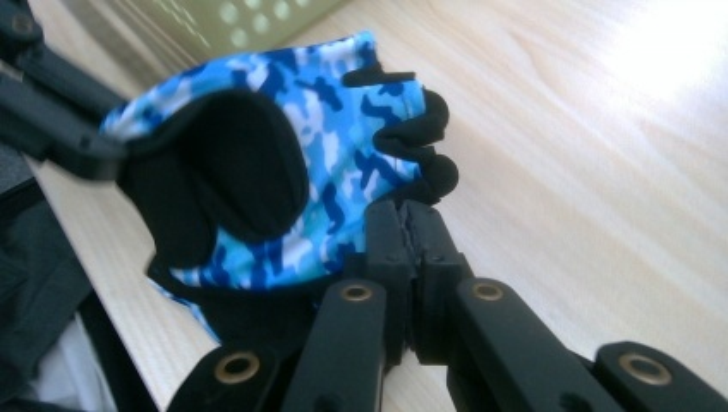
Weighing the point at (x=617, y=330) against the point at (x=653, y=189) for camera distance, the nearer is the point at (x=617, y=330).
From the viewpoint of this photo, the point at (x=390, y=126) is 0.129 m away.
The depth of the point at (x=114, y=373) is 0.243 m.
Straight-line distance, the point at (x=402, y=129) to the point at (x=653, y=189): 0.133 m.
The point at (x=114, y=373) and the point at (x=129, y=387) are 0.015 m apart.
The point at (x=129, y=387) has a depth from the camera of 0.239 m.
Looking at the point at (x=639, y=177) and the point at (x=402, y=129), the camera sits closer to the point at (x=402, y=129).
